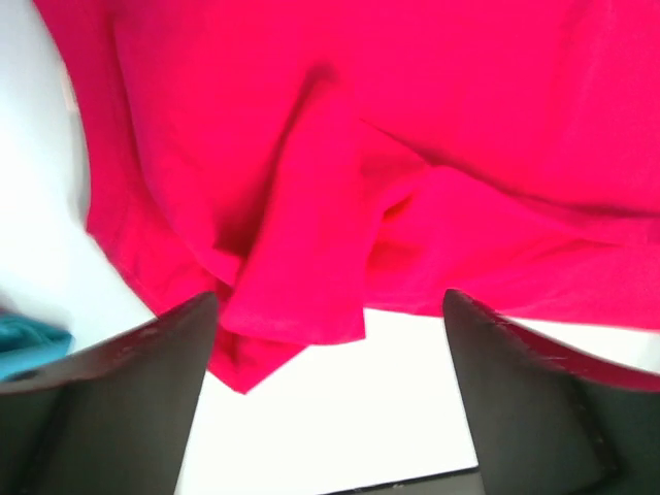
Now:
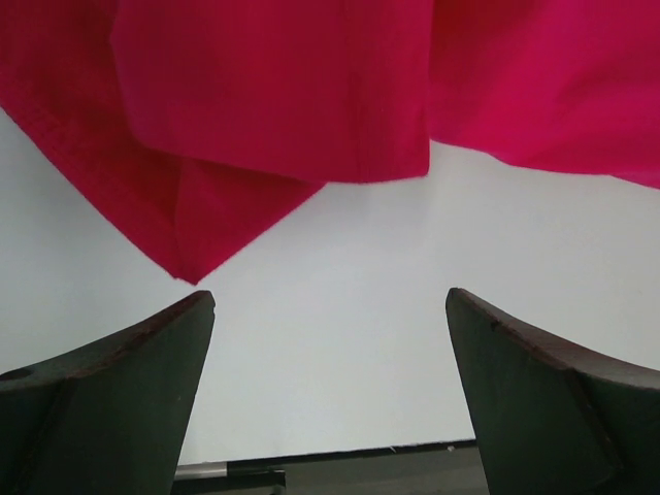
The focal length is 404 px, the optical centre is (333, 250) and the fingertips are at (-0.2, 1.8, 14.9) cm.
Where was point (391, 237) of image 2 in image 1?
[349, 361]
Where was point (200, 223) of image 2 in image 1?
[250, 365]
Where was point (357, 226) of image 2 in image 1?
[329, 359]
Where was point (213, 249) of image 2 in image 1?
[256, 378]
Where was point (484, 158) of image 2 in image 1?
[400, 314]
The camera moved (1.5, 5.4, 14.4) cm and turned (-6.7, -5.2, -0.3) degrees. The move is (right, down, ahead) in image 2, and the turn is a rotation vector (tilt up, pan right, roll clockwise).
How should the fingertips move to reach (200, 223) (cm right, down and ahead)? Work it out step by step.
In image 1: (250, 365)
Lens distortion: small
With the camera's turn undone = (250, 365) rotated by (6.7, 5.2, 0.3) degrees = (289, 314)
Shift in y = 314 − 223 = 91 px
Pixels from centre = 314 − 250 = 64 px
Depth = (focal length × move down − pixels from centre × move ahead) ÷ shift = (404 × 5.4 − 64 × 14.4) ÷ 91 = (2181.6 − 921.6) ÷ 91 = 1260 ÷ 91 = 13.8 cm
Right of the camera = (x − centre x) × depth ÷ focal length = (200 − 333) × 13.8 ÷ 404 = -4.5 cm
Down from the camera = (y − centre y) × depth ÷ focal length = (223 − 250) × 13.8 ÷ 404 = -0.9 cm
Offset = (right, down, depth) − fingertips = (-4.5, -0.9, 13.8) − (-0.2, 1.8, 14.9) = (-4.3, -2.7, -1.1) cm
Would the fingertips close on that exact spot? no
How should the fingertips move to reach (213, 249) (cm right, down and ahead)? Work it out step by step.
In image 1: (256, 378)
Lens distortion: small
With the camera's turn undone = (256, 378) rotated by (6.7, 5.2, 0.3) degrees = (295, 326)
Shift in x = 295 − 213 = 82 px
Pixels from centre = 295 − 333 = -38 px
Depth = (focal length × move right − pixels from centre × move ahead) ÷ shift = (404 × 1.5 − (-38) × 14.4) ÷ 82 = (606 − (-547.2)) ÷ 82 = 1153.2 ÷ 82 = 14.1 cm
Right of the camera = (x − centre x) × depth ÷ focal length = (213 − 333) × 14.1 ÷ 404 = -4.2 cm
Down from the camera = (y − centre y) × depth ÷ focal length = (249 − 250) × 14.1 ÷ 404 = 0.0 cm
Offset = (right, down, depth) − fingertips = (-4.2, 0.0, 14.1) − (-0.2, 1.8, 14.9) = (-4.0, -1.8, -0.8) cm
Would the fingertips close on that exact spot? no
